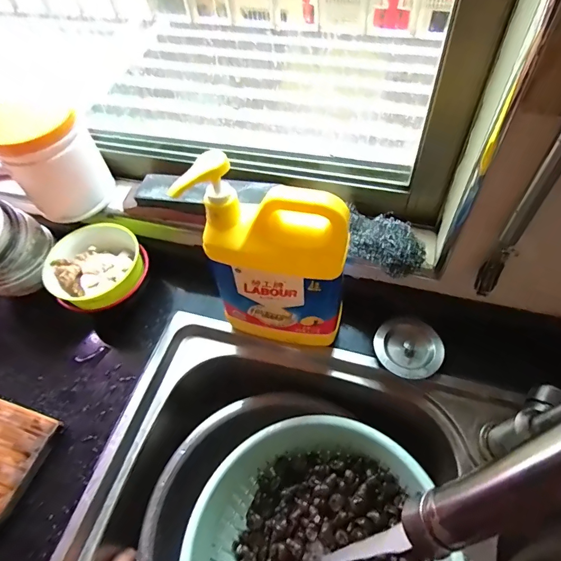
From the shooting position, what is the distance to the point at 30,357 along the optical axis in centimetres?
55.7

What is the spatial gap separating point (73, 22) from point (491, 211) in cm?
120.0

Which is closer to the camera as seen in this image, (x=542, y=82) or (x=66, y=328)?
(x=542, y=82)

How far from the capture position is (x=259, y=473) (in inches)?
19.20

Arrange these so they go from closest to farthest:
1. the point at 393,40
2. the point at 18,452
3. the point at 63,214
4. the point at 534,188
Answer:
the point at 534,188 → the point at 18,452 → the point at 63,214 → the point at 393,40

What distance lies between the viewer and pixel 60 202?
52.3 centimetres

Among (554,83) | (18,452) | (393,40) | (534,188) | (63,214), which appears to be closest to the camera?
(554,83)

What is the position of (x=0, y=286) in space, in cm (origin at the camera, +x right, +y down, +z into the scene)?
(-38.2, 0.7, 54.8)

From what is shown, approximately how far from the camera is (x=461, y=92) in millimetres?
351

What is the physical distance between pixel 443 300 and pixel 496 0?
13.90 inches

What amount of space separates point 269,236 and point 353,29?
0.719 meters

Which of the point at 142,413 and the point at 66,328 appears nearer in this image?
the point at 142,413

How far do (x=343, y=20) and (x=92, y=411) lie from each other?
88.6 centimetres

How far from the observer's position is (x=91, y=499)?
438mm

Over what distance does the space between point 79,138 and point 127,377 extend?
1.016 ft

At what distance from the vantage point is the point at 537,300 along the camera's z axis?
1.296 ft

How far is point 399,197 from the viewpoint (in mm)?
484

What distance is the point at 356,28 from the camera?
2.761ft

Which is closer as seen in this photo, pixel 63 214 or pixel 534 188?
pixel 534 188

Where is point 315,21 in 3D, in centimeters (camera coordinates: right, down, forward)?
(8.1, -57.2, 84.4)

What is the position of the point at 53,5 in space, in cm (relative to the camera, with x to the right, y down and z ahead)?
(-57.7, -70.7, 100.2)

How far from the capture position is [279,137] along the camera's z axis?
0.871m

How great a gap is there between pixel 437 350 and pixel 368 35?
735 millimetres
